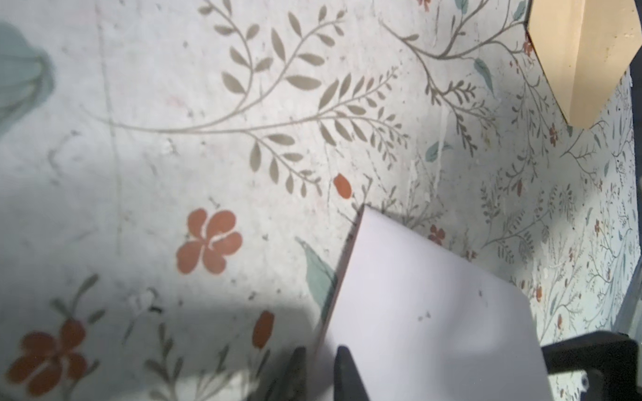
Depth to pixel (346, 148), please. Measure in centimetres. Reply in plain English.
Pixel (346, 148) lies at roughly 11.0 cm from the camera.

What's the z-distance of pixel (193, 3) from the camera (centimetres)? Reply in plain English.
Seen from the camera, pixel (193, 3) lies at a depth of 7.7 cm.

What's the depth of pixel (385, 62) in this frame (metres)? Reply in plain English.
From the lens, pixel (385, 62) is about 0.122 m away.

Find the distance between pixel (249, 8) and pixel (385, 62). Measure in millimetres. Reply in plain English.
The real-world distance between pixel (249, 8) and pixel (385, 62) is approximately 58 mm.

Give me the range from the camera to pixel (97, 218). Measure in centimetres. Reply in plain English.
The camera sees pixel (97, 218) at a depth of 6.6 cm.

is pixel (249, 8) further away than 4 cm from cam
Yes

